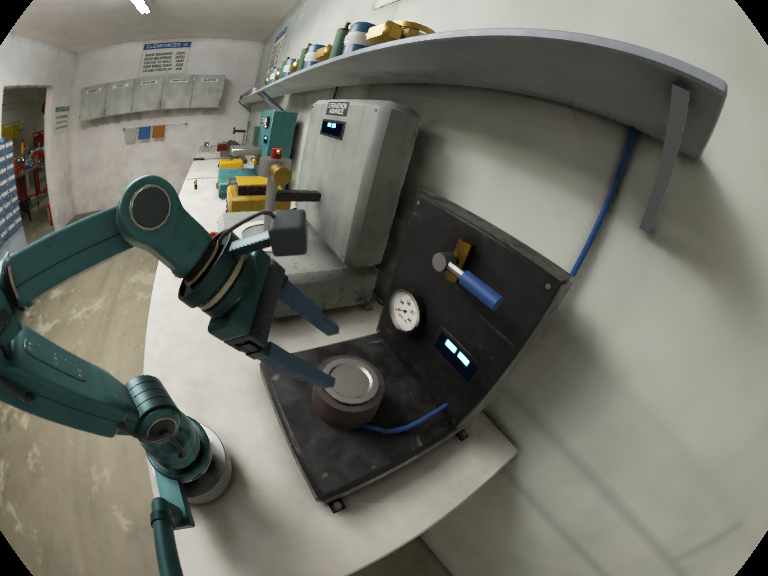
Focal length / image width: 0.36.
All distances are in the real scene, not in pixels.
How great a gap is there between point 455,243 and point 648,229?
338 mm

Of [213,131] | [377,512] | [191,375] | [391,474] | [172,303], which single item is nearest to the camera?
[377,512]

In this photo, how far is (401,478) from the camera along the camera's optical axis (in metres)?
0.436

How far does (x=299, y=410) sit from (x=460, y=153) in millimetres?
661

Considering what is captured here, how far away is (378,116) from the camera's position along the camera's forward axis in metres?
0.543

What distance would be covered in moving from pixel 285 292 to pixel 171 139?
4624 millimetres

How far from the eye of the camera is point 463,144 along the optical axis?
1.890ft

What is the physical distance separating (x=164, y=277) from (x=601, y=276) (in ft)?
3.820

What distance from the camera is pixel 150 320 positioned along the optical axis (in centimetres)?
55.6

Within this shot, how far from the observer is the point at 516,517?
521 millimetres

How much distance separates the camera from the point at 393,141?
0.585 meters

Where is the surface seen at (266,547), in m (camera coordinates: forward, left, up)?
(0.263, 0.185, -0.409)

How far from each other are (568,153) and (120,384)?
75.7cm

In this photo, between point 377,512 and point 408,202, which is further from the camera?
point 408,202

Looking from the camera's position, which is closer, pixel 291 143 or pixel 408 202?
pixel 408 202

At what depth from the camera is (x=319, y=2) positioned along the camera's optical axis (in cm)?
114.0

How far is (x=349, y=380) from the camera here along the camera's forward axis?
1.519 feet

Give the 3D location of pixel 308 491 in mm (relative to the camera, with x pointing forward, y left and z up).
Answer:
(373, 132, -355)

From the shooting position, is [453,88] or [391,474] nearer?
[391,474]

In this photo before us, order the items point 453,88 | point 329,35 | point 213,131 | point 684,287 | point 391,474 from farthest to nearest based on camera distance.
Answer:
point 213,131, point 329,35, point 453,88, point 391,474, point 684,287

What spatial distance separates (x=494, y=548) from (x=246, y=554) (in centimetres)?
82.6

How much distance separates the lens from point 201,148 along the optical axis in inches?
113.93

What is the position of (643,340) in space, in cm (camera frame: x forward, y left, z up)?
(31.1, -44.2, -8.9)
